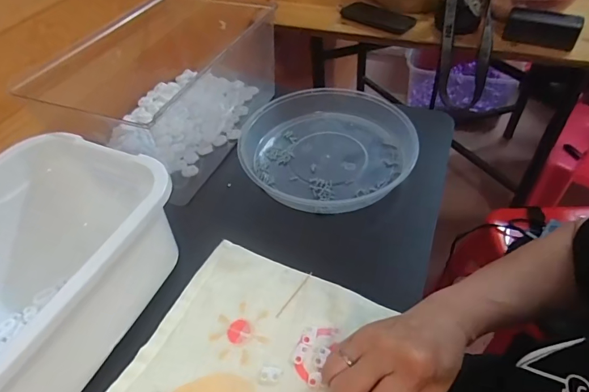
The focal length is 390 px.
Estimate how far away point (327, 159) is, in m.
0.514
